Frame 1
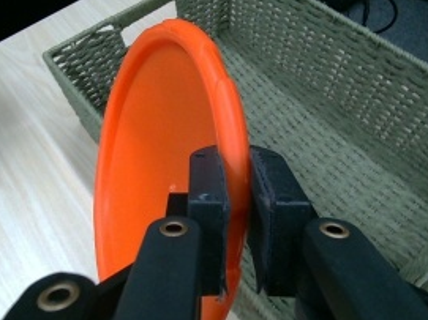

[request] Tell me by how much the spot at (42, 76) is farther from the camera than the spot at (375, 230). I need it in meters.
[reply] 0.125 m
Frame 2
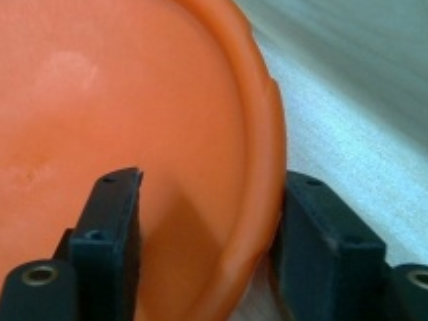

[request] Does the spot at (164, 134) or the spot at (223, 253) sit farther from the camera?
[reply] the spot at (164, 134)
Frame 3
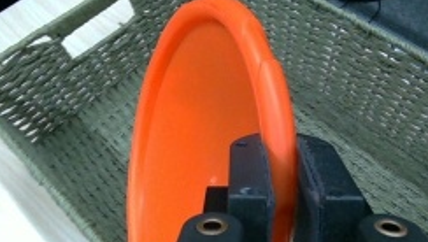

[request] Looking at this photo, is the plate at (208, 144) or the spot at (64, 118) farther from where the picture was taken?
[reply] the spot at (64, 118)
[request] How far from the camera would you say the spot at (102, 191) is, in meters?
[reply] 0.382 m
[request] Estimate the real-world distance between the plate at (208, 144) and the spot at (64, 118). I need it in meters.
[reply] 0.279 m
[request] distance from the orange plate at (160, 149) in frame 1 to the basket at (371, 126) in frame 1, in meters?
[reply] 0.308 m
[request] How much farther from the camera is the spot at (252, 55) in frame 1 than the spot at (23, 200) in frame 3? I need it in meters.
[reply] 0.090 m
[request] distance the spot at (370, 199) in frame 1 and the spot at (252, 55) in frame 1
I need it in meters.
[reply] 0.245 m
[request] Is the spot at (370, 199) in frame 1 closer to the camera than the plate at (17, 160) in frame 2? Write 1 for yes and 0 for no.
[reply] 0
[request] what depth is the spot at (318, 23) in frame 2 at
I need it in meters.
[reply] 0.139 m
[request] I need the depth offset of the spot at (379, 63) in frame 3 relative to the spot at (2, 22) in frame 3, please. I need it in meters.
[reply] -0.229 m
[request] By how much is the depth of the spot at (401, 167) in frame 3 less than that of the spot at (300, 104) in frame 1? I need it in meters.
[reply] 0.087 m
